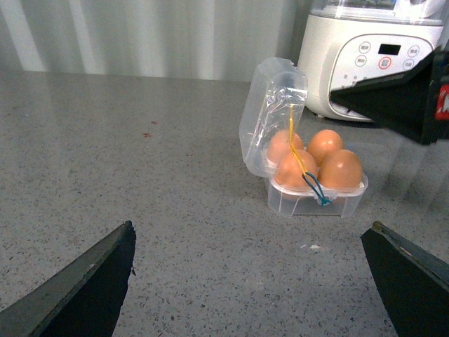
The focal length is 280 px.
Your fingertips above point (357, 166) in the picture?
No.
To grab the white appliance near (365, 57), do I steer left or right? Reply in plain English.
The white appliance near (365, 57) lies to the gripper's right.
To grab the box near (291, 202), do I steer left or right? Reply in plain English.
The box near (291, 202) lies to the gripper's right.
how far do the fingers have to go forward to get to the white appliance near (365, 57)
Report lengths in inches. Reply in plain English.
The white appliance near (365, 57) lies ahead of the gripper tips, along the gripper axis, by 15 inches.
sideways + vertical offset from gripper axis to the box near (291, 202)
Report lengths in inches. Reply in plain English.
To line the gripper up with the box near (291, 202) in its own frame, it should move 2 inches to the right and 4 inches down.
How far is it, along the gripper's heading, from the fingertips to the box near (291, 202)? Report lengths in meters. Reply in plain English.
In the gripper's forward direction, the gap from the tips to the box near (291, 202) measures 0.14 meters.
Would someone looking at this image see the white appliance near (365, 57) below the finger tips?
No.
